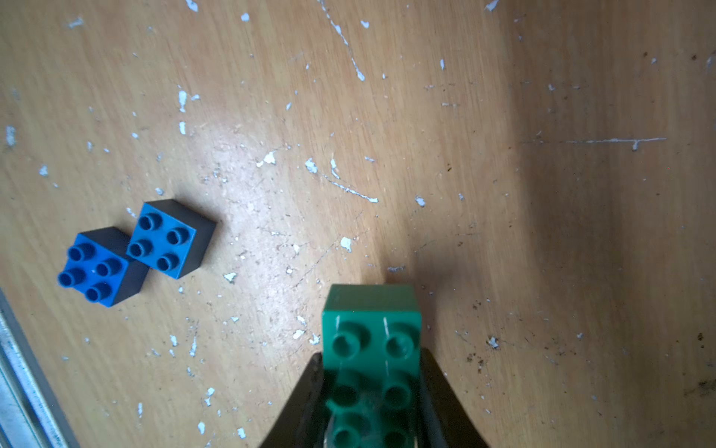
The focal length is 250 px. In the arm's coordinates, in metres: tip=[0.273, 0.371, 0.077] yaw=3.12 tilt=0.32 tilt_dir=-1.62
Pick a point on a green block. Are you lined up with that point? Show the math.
Green block: pixel (371, 314)
Where the gripper would land: (362, 365)
Gap right in the image ≈ 0.002 m
Gap up in the image ≈ 0.025 m
Image right, in the arm's axes = (cos(yaw), sin(yaw)) = (cos(3.12), sin(3.12)) = (-1.000, 0.022)
Image up, in the arm's axes = (-sin(yaw), cos(yaw)) = (-0.022, -1.000)
Move = gap right × image right + gap up × image up = 0.002 × (-1.000, 0.022) + 0.025 × (-0.022, -1.000) = (-0.003, -0.025) m
New position = tip + move = (0.273, 0.371) + (-0.003, -0.025) = (0.270, 0.346) m
Distance to move = √((-0.003)² + (-0.025)²) = 0.025 m
Lined up (within 0.02 m)? 0.025 ≥ 0.02, so no
